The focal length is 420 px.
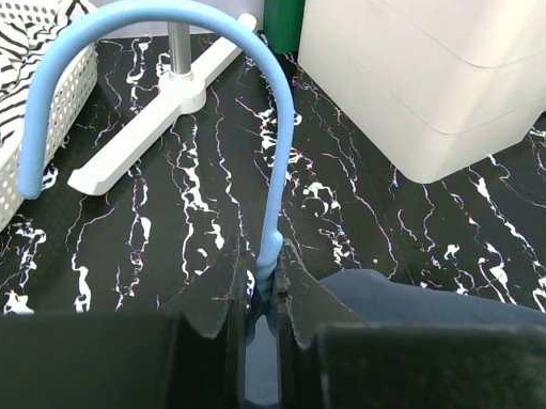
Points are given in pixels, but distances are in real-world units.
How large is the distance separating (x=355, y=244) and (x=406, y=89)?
16.5cm

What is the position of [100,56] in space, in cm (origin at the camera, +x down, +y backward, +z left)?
(-20.6, -57.0, 23.9)

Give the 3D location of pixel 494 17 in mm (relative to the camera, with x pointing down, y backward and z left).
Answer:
(-143, -314, -169)

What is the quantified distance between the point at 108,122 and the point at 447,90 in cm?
37.4

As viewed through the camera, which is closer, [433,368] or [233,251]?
[433,368]

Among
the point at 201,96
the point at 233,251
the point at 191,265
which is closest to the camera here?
the point at 233,251

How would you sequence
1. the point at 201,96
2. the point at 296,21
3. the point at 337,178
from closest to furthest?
the point at 337,178 → the point at 201,96 → the point at 296,21

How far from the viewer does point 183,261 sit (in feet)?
1.282

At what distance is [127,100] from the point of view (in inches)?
20.44

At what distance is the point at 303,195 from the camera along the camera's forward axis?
0.447 m

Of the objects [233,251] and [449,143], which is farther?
[449,143]

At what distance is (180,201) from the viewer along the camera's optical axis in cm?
43.1

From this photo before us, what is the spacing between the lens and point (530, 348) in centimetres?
3.5

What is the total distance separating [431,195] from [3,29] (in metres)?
0.537

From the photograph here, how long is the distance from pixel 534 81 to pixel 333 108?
0.724 feet

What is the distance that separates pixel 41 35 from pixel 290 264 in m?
0.519

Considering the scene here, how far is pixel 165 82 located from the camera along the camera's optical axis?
1.623 feet

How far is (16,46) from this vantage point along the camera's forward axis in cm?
47.9

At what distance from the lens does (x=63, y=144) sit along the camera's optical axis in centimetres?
46.7

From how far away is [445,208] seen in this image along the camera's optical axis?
449 mm

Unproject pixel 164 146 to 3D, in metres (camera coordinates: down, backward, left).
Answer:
(-0.066, -0.475, 0.125)

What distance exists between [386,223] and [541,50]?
0.210 m
